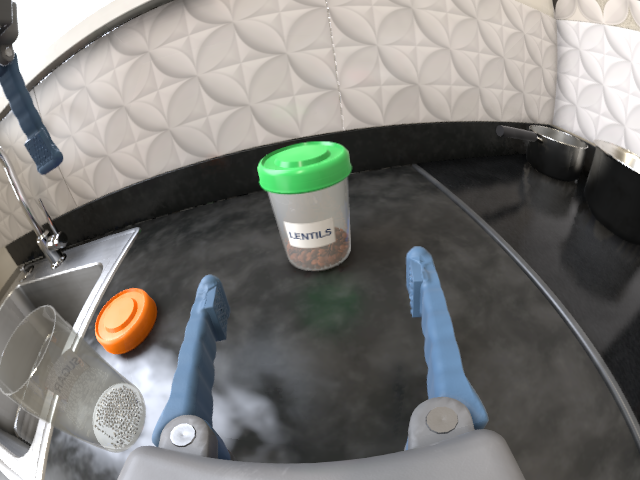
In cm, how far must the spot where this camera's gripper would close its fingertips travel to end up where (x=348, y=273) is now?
10.6

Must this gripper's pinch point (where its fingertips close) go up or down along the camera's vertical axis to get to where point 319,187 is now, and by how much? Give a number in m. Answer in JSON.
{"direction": "up", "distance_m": 0.072}

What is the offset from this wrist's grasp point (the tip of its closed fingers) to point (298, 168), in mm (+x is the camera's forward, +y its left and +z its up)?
(43, 14, 90)

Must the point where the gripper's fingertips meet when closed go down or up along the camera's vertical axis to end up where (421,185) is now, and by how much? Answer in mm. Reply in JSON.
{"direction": "up", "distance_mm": 121}

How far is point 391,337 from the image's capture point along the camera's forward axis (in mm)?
205

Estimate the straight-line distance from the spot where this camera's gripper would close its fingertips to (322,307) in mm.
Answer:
77

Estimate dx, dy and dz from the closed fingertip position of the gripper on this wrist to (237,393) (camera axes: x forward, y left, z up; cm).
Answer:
(0.4, 6.3, -9.5)

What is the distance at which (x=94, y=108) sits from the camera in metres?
0.31

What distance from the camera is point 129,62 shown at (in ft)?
0.94

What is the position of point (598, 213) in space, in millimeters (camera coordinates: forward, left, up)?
(253, -459, 44)

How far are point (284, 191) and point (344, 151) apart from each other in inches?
2.65

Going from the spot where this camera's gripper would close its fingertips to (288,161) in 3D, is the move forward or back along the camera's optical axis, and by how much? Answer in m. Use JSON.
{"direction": "forward", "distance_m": 0.049}

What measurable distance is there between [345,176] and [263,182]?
7.4 centimetres

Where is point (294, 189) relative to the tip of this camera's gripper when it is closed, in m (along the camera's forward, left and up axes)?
(0.040, 0.017, 0.071)

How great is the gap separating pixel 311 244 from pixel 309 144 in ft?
0.36

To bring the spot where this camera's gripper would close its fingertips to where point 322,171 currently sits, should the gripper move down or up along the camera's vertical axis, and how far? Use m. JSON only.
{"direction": "up", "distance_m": 0.085}

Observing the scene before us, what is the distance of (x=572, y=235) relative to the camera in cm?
25.4

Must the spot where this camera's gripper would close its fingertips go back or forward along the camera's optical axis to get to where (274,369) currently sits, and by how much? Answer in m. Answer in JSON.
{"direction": "forward", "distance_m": 0.021}

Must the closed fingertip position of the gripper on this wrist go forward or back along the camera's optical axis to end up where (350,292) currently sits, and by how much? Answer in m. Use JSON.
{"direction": "forward", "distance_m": 0.079}

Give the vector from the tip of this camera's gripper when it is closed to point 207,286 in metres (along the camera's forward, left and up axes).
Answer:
(-0.018, 0.069, -0.001)
